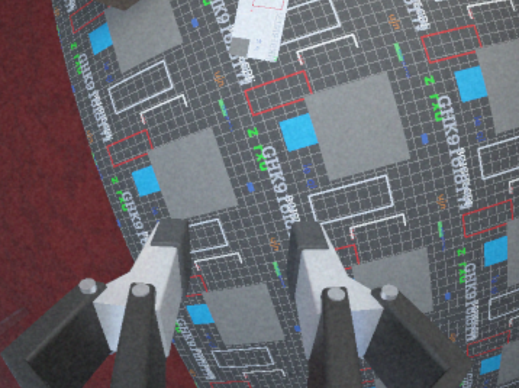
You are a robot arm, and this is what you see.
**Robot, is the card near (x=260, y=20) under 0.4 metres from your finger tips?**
Yes

